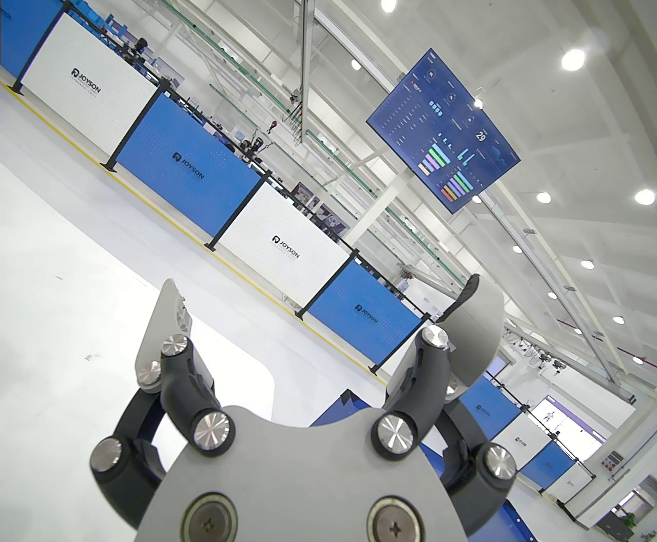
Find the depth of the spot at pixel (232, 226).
approximately 297.3 cm
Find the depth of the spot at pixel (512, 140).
approximately 345.3 cm
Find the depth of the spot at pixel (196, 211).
approximately 289.4 cm
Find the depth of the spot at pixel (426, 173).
approximately 295.8 cm
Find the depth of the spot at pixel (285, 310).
approximately 303.1 cm
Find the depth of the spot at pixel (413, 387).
approximately 7.0 cm
